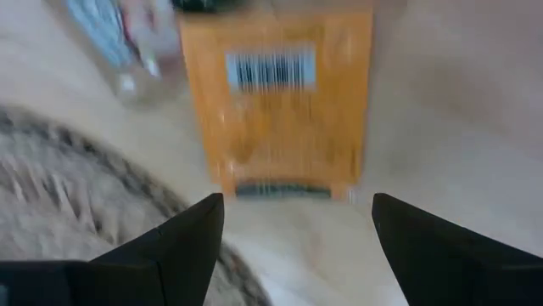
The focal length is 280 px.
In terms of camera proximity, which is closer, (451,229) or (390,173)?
(451,229)

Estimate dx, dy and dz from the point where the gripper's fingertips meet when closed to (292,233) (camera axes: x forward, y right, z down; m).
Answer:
(0.032, 0.000, 0.022)

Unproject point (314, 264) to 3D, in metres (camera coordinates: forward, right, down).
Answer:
(0.150, 0.023, 0.060)

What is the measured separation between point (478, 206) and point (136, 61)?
0.153 meters

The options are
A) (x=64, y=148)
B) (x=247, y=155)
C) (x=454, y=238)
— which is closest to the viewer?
(x=454, y=238)

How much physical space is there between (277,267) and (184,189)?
6.9 centimetres

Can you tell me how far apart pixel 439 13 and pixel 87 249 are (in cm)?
22.9

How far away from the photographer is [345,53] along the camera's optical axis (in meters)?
0.091

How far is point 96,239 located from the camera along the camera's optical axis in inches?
6.88

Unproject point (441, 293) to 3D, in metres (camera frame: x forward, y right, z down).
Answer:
(0.069, 0.043, 0.035)

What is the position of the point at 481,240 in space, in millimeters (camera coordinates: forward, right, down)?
(67, 51, 21)

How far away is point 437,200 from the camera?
11.5 cm

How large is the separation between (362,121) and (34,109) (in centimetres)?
15.5

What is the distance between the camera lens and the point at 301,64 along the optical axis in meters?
0.096

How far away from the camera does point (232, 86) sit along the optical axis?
10.5cm

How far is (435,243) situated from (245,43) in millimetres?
85

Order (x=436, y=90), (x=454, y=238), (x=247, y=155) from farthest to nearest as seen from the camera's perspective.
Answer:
(x=247, y=155)
(x=436, y=90)
(x=454, y=238)

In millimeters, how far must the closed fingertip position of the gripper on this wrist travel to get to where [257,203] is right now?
33

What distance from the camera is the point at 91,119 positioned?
132 millimetres

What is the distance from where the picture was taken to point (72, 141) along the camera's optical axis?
137 millimetres

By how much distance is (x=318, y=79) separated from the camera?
0.097 m

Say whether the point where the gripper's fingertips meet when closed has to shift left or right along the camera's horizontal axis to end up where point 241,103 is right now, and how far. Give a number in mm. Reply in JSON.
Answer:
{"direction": "left", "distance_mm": 23}

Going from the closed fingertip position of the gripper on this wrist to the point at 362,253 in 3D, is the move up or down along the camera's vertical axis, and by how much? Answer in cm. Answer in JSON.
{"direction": "down", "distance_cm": 3.1}

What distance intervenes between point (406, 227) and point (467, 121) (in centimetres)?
4.6

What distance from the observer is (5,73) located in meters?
0.128

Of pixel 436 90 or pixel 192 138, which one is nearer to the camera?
pixel 436 90

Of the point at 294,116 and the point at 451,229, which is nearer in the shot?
the point at 451,229
